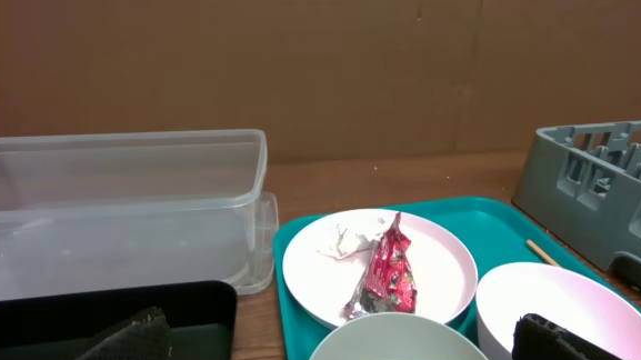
forward gap from the gripper tips along the approach axis to the bowl at [388, 345] = 120 mm
the bowl at [388, 345] offset from gripper (L/R) = 34 mm right
side shift to align with the teal tray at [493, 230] = 185 mm right
the teal tray distance along gripper axis = 310 mm
